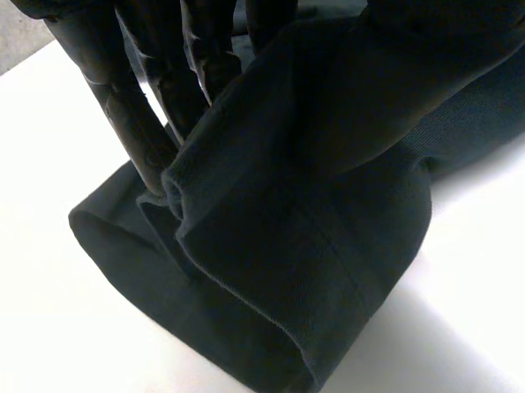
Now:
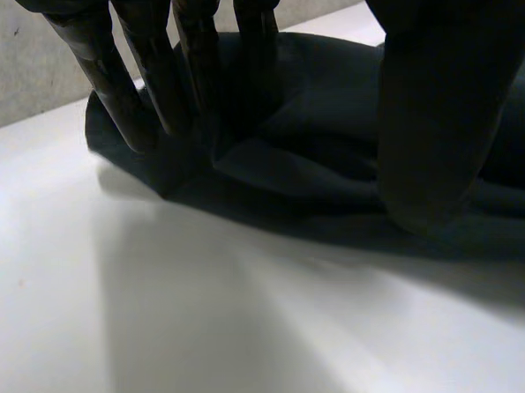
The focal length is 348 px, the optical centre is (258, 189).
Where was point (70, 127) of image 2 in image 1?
[30, 75]
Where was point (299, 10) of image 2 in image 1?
out of view
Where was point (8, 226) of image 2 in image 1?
[9, 135]
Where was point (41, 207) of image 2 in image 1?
[24, 122]
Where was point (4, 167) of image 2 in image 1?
out of view
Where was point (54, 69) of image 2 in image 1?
[4, 33]
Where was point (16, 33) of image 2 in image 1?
out of view
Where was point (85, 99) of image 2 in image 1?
[36, 52]
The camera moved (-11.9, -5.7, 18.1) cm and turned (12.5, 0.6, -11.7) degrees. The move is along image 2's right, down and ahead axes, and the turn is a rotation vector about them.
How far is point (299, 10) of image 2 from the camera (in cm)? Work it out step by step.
Match in image 1: out of view, so can't triangulate
Depth ≈ 59.7 cm
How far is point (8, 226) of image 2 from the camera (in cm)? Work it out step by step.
Match in image 1: (9, 135)
Lens distortion: small
Corrected for the turn = (9, 135) rotated by (-12.5, -0.6, 11.7) degrees = (18, 162)
Shift in y = 162 − 226 = -64 px
Pixels from centre = 162 − 189 = -27 px
Depth = (focal length × move down − pixels from centre × move ahead) ÷ shift = (348 × (-5.7) − (-27) × 18.1) ÷ (-64) = (-1983.6 − (-488.7)) ÷ (-64) = -1494.9 ÷ (-64) = 23.4 cm
